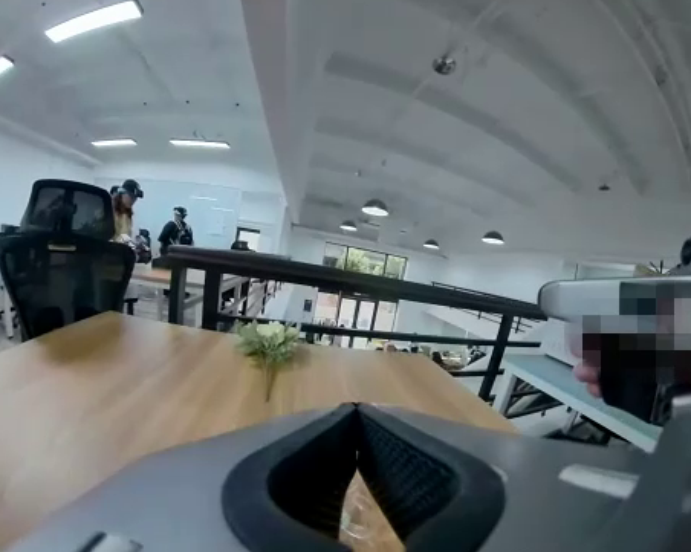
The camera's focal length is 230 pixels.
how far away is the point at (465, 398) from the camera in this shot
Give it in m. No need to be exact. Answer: 0.53m
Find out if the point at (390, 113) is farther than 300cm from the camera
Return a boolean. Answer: true
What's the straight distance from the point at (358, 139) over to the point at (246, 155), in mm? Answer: 2625mm
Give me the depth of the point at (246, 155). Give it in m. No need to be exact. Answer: 5.02m
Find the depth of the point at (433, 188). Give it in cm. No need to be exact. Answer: 599cm
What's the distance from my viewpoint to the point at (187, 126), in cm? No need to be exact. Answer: 435cm
